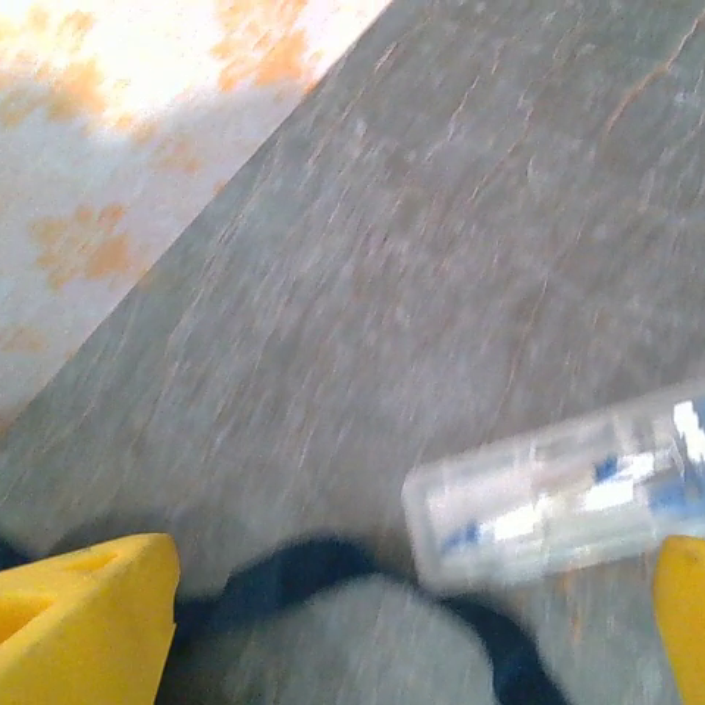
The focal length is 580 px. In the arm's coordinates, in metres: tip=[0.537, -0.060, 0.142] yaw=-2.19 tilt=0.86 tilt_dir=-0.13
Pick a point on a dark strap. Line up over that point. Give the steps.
Dark strap: pixel (337, 582)
Where the gripper would land: (583, 537)
Error right in the image ~ -0.095 m
Error up in the image ~ -0.019 m
Image right, in the arm's axes = (cos(yaw), sin(yaw)) = (cos(-2.19), sin(-2.19)) = (-0.580, -0.814)
Image up, in the arm's axes = (-sin(yaw), cos(yaw)) = (0.814, -0.580)
Move = error right * image right + error up * image up = -0.095 * (-0.580, -0.814) + (-0.019) * (0.814, -0.580) = (0.040, 0.088) m
Goal = tip + move = (0.537, -0.060) + (0.040, 0.088) = (0.577, 0.028) m
Length of the move = sqrt(0.040**2 + 0.088**2) = 0.097 m
Lined up before the move (within 0.02 m)? 0.097 >= 0.02, so no
